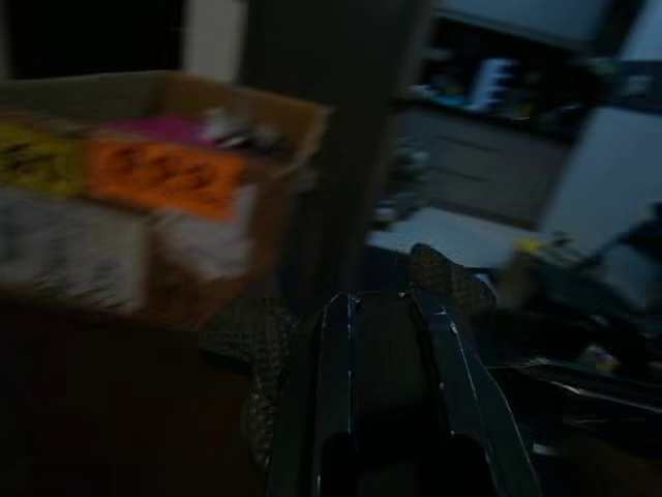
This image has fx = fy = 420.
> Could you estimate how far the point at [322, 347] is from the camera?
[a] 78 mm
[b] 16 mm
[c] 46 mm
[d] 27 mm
a
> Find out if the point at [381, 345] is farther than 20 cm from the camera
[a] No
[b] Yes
a
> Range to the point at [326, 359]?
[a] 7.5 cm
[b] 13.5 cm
a
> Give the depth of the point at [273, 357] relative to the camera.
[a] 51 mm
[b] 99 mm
b
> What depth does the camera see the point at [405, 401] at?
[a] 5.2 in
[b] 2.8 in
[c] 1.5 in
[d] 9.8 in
b
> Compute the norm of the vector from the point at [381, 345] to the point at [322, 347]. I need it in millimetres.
13 mm.
